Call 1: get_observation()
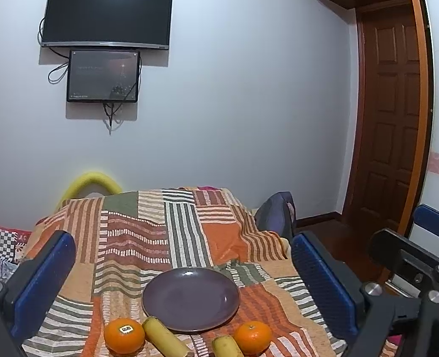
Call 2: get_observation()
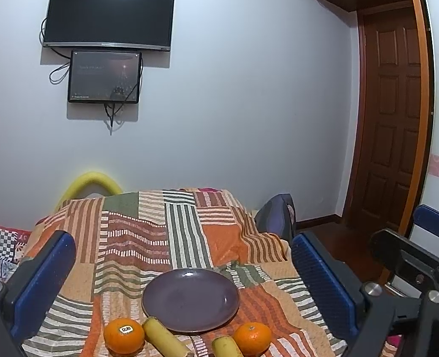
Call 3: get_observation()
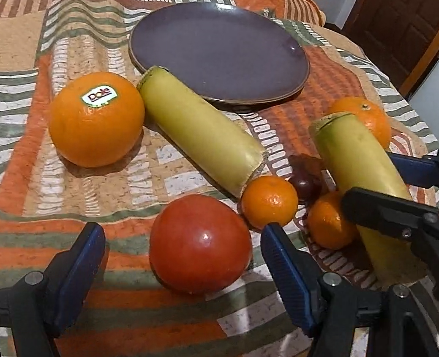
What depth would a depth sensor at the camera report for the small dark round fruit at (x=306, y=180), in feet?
approx. 0.6 feet
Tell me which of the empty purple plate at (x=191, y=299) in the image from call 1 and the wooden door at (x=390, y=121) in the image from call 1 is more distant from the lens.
the wooden door
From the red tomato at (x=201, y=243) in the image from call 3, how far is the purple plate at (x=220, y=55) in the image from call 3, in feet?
approx. 0.7 feet
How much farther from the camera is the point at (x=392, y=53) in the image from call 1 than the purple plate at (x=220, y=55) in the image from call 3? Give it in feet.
4.5 feet
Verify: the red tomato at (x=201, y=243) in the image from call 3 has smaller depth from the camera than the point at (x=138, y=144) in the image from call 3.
yes
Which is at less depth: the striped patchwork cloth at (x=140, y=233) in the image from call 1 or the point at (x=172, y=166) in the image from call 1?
the striped patchwork cloth at (x=140, y=233) in the image from call 1
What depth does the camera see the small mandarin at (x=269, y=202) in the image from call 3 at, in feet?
approx. 0.5 feet
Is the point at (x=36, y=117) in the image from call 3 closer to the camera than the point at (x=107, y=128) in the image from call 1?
yes
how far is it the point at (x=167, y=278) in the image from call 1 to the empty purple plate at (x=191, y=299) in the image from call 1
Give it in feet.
approx. 0.3 feet
